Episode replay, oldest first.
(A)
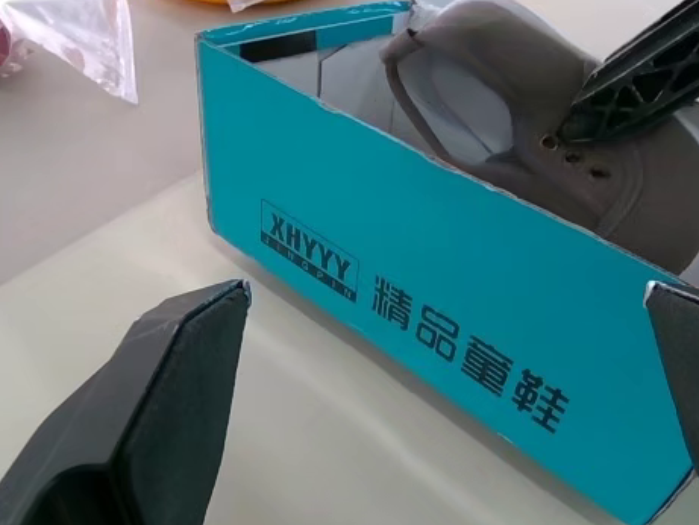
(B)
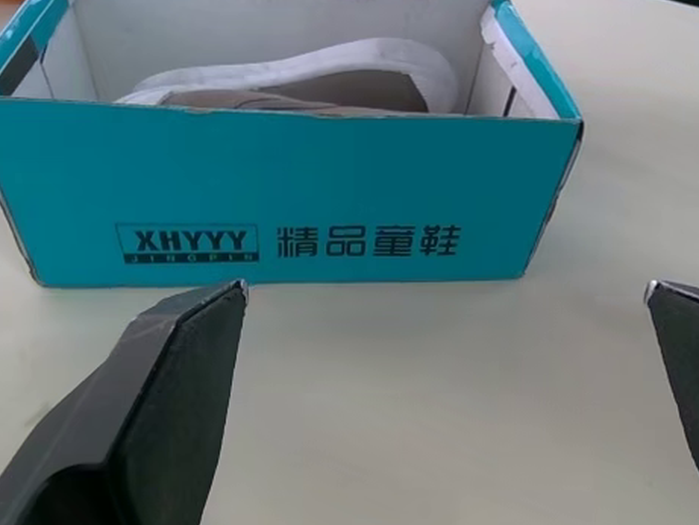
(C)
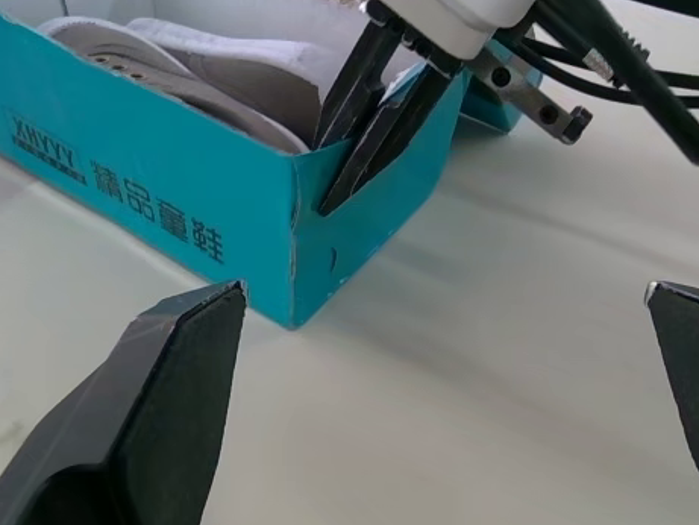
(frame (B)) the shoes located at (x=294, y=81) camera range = 30 centimetres.
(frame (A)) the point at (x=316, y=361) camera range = 26 centimetres.
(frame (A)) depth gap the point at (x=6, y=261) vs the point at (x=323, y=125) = 11 centimetres.
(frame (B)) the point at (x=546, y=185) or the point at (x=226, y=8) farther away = The point at (x=226, y=8).
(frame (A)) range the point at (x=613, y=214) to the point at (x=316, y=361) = 14 centimetres.
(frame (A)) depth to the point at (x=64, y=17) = 43 centimetres.
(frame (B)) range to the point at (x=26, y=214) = 24 centimetres.
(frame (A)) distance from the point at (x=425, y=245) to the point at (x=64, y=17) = 36 centimetres.
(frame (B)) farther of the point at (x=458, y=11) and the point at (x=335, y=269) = The point at (x=458, y=11).
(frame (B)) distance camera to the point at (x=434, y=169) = 24 centimetres.
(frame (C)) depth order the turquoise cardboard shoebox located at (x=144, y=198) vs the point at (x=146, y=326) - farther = The turquoise cardboard shoebox located at (x=144, y=198).
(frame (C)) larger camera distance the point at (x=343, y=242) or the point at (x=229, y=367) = The point at (x=343, y=242).
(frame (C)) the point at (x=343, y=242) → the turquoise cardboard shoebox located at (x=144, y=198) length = 9 centimetres.
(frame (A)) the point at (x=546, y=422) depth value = 19 centimetres.
